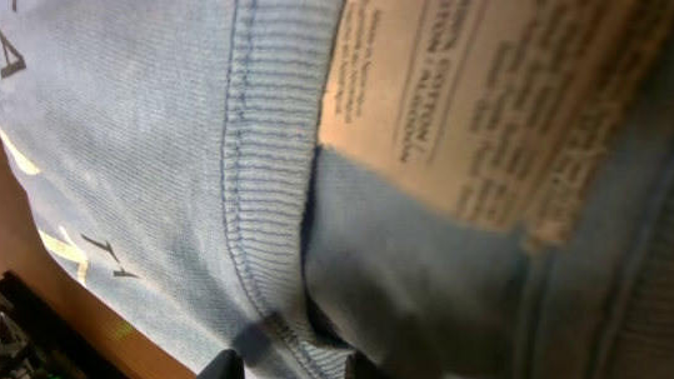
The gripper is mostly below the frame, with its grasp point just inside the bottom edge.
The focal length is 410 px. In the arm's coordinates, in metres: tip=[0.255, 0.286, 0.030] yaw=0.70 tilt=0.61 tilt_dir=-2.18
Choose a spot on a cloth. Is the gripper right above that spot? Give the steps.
Cloth: pixel (150, 98)
Going straight down, the gripper lands at: (295, 368)
Error right in the image ≈ -0.031 m
Error up in the image ≈ 0.060 m
Image right, in the arm's axes = (cos(yaw), sin(yaw)) = (cos(0.70), sin(0.70)) = (0.765, 0.644)
Image up, in the arm's axes = (-sin(yaw), cos(yaw)) = (-0.644, 0.765)
Move = error right × image right + error up × image up = -0.031 × (0.765, 0.644) + 0.060 × (-0.644, 0.765) = (-0.062, 0.026) m
Target = tip + move = (0.255, 0.286) + (-0.062, 0.026) = (0.193, 0.312) m
Distance to move = √((-0.062)² + 0.026²) = 0.067 m
Lined up (within 0.02 m)? 0.067 ≥ 0.02, so no
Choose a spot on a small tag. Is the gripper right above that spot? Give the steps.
Small tag: pixel (467, 76)
Going straight down, the gripper lands at: (295, 368)
Error right in the image ≈ 0.024 m
Error up in the image ≈ 0.070 m
Image right, in the arm's axes = (cos(yaw), sin(yaw)) = (cos(0.70), sin(0.70)) = (0.765, 0.644)
Image up, in the arm's axes = (-sin(yaw), cos(yaw)) = (-0.644, 0.765)
Move = error right × image right + error up × image up = 0.024 × (0.765, 0.644) + 0.070 × (-0.644, 0.765) = (-0.027, 0.069) m
Target = tip + move = (0.255, 0.286) + (-0.027, 0.069) = (0.228, 0.355) m
Distance to move = √((-0.027)² + 0.069²) = 0.074 m
Lined up (within 0.02 m)? 0.074 ≥ 0.02, so no
